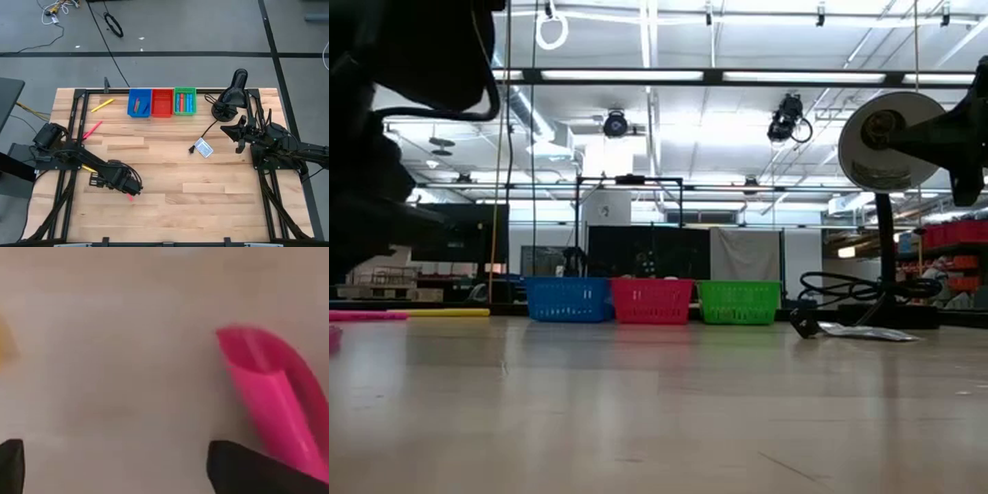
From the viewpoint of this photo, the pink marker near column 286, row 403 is 0.107m away.
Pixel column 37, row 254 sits 0.110m from the camera.
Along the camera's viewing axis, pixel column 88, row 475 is 0.128m out.
